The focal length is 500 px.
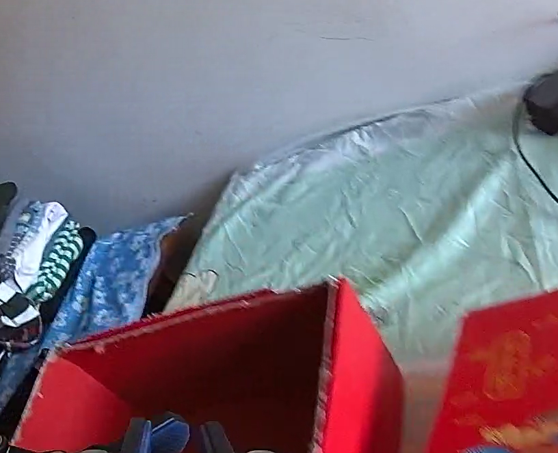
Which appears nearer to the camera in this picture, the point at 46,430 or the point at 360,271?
the point at 46,430

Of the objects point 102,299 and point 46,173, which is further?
point 46,173

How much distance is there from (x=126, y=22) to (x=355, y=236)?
39.1 cm

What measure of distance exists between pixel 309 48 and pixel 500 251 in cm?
31.9

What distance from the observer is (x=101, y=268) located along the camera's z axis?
0.78 metres

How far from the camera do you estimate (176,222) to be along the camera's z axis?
2.425 feet

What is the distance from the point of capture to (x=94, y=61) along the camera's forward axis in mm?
656

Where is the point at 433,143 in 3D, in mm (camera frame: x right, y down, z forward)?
(171, -94, 540)

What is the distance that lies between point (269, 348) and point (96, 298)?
1.453ft

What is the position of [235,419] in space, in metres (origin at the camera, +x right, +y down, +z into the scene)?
(-0.034, 0.164, 0.410)

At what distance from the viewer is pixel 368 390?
279mm

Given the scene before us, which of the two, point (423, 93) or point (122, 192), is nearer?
point (423, 93)

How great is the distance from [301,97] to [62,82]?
35.9cm

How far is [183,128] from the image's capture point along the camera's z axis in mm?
713

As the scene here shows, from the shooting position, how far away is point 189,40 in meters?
0.60

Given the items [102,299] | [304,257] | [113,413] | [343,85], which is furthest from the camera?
[102,299]

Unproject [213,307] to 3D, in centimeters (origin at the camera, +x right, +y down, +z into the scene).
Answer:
(-4.4, 5.4, 33.7)

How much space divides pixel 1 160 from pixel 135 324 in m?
0.69

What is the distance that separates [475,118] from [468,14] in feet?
0.37

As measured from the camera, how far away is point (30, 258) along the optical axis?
2.408 ft

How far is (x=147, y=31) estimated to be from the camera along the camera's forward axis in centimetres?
60.5

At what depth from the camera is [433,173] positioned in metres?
0.51

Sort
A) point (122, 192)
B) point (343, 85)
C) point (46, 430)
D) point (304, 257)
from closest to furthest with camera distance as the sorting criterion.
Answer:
point (46, 430)
point (304, 257)
point (343, 85)
point (122, 192)
